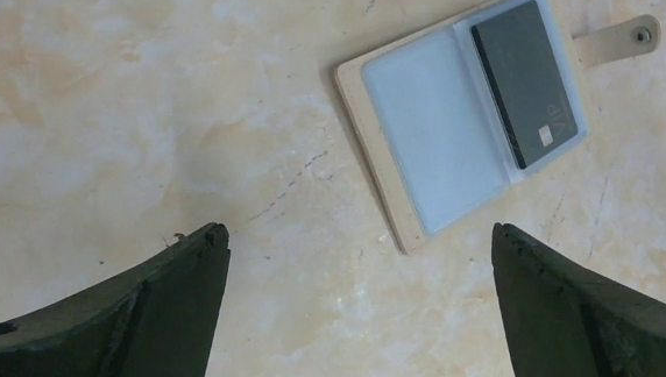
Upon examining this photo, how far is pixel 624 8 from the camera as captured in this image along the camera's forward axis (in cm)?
32.4

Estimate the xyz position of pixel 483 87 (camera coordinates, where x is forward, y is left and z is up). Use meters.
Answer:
(0.270, -0.083, 0.055)

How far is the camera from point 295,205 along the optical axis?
239 millimetres

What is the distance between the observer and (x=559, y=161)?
306 millimetres

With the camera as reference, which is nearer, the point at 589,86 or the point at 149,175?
the point at 149,175

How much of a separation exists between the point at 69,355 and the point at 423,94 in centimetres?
21.3

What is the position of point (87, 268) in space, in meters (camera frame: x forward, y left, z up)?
(0.206, 0.098, -0.032)

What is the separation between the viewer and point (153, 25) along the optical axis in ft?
0.69

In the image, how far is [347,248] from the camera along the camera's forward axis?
9.87 inches

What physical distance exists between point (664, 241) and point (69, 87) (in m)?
0.38

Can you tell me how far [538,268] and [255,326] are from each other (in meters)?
0.15

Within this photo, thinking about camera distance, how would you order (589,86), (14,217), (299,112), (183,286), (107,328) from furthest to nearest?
(589,86)
(299,112)
(14,217)
(183,286)
(107,328)

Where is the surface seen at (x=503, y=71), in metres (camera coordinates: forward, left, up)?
(0.273, -0.095, 0.065)

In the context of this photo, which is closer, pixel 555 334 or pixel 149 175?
pixel 555 334

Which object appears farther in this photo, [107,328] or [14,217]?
[14,217]

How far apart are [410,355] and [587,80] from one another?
0.673 feet

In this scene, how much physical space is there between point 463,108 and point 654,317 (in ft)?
0.64

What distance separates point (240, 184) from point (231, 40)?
0.211 feet

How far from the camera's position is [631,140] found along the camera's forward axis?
332 millimetres

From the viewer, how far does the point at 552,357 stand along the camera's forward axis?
102 mm

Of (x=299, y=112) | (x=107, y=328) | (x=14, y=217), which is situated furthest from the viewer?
(x=299, y=112)

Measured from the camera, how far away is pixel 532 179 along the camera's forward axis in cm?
29.8

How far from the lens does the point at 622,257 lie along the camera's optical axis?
13.09 inches
